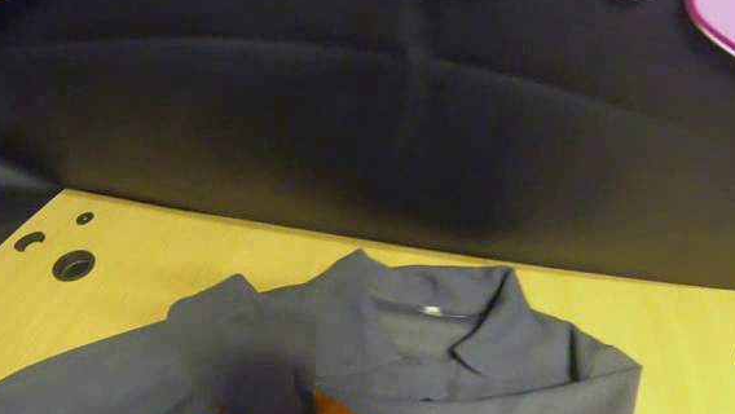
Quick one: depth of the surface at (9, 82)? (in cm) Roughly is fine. 28
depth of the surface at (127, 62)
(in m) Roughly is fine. 0.26
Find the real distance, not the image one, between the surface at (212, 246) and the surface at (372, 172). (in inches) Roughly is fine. 8
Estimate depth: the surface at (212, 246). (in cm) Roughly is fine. 43
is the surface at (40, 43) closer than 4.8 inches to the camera no
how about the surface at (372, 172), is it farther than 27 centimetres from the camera yes
